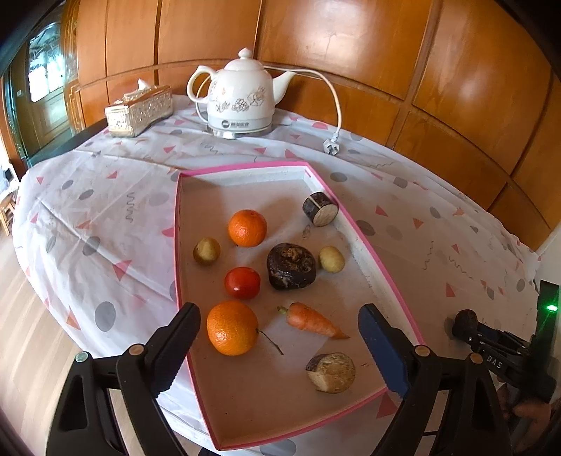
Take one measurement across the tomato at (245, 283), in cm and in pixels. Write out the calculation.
True size ≈ 3.0 cm
Opposite edges: (224, 283), (260, 283)
Apparent size = 260 − 224 = 36 px
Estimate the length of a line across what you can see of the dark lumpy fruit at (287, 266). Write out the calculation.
True size ≈ 4.5 cm
Opposite edges: (266, 267), (316, 265)
Apparent size = √((316 − 266)² + (267 − 265)²) = 50 px
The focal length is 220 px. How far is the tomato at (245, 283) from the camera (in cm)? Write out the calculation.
Depth = focal length × true size ÷ apparent size = 220 × 3.0 ÷ 36 = 18.3 cm
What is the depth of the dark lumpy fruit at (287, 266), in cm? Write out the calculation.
Depth = focal length × true size ÷ apparent size = 220 × 4.5 ÷ 50 = 19.8 cm
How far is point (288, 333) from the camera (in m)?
0.17
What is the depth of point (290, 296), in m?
0.19
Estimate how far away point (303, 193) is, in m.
0.29
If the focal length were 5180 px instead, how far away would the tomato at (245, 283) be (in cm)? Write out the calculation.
Depth = focal length × true size ÷ apparent size = 5180 × 3.0 ÷ 36 = 431.7 cm
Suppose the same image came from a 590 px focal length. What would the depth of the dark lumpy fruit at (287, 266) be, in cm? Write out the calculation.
Depth = focal length × true size ÷ apparent size = 590 × 4.5 ÷ 50 = 53.1 cm
